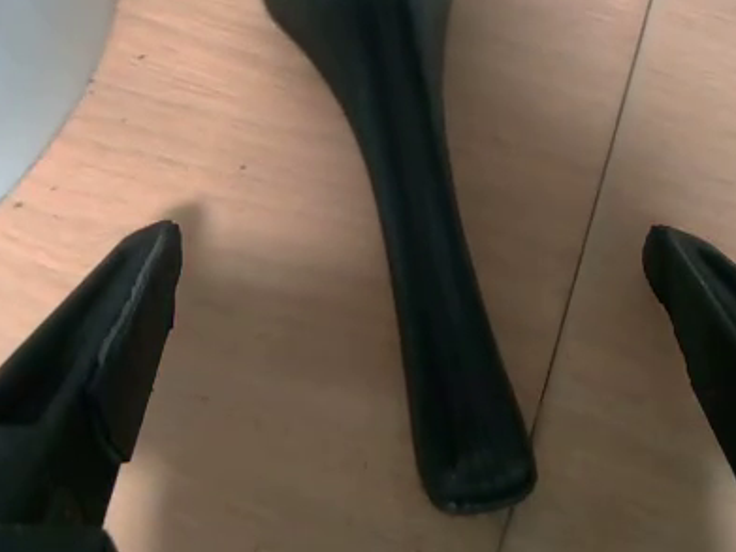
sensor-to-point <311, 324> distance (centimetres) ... 13.7
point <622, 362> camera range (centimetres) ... 13.6
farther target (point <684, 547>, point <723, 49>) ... point <723, 49>
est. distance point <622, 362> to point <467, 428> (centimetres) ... 4.1
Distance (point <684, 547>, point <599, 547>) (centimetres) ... 1.7
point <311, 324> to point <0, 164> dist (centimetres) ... 8.0
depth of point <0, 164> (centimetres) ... 13.9
